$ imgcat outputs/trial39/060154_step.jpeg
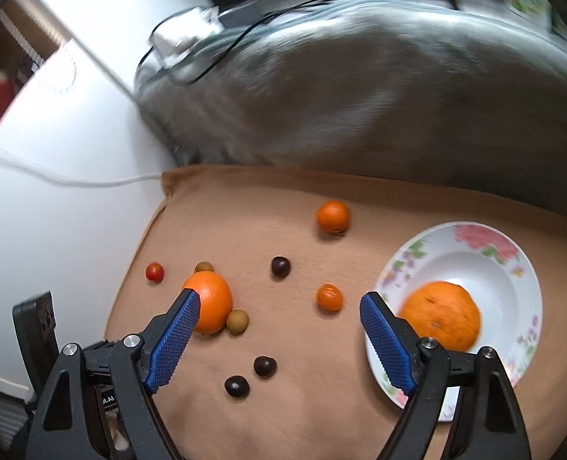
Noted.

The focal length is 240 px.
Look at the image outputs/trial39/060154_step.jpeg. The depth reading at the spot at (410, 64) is 11.7 centimeters.
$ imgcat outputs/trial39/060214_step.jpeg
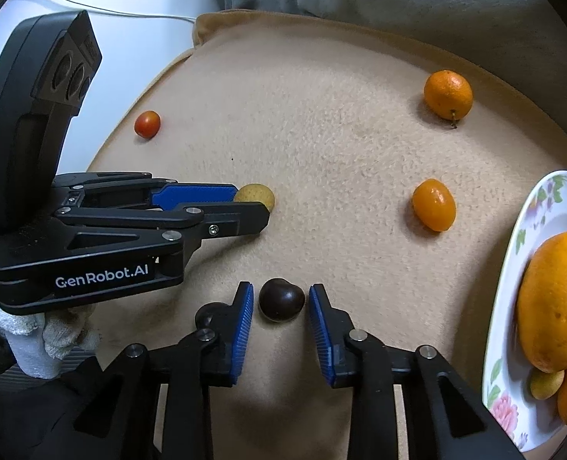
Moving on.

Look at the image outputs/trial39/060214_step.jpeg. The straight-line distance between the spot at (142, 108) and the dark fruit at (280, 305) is 31.8 centimeters.
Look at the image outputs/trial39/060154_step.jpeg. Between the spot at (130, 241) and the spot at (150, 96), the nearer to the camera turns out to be the spot at (150, 96).
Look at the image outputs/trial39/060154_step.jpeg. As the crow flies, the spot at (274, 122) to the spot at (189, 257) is 23.0 centimeters.
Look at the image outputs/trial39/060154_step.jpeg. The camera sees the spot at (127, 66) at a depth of 27.1 centimeters.
